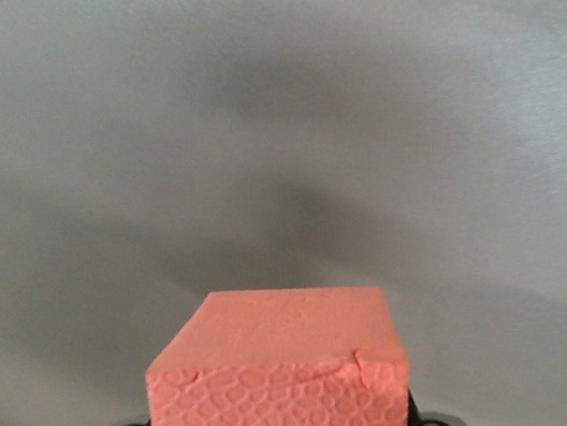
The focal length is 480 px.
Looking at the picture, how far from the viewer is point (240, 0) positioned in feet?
0.774

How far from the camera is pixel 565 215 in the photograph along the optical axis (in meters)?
0.216

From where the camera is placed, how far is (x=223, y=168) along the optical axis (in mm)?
261

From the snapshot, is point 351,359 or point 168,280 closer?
point 351,359

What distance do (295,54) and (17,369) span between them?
0.281 metres

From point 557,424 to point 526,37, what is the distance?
0.649 ft

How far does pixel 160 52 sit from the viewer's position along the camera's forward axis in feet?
0.835

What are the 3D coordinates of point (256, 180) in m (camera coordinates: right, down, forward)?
(-0.014, -0.017, 0.257)

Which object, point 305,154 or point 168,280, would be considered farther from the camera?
point 168,280

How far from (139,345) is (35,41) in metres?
0.186

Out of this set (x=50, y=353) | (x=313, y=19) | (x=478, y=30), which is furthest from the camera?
(x=50, y=353)

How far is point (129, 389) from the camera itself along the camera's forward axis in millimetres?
318

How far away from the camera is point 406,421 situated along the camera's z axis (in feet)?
0.352

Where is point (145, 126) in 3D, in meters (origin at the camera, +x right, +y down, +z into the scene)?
(-0.074, -0.047, 0.268)

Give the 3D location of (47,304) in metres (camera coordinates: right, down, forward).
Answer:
(-0.149, 0.058, 0.319)

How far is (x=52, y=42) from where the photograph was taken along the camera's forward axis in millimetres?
271

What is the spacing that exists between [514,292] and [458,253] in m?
0.034

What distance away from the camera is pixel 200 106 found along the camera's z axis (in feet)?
0.839

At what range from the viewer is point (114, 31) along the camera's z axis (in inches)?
10.21

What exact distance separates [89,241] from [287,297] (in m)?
0.184

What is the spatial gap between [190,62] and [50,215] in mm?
131

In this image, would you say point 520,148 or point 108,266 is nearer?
point 520,148

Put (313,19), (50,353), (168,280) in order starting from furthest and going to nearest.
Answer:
(50,353)
(168,280)
(313,19)
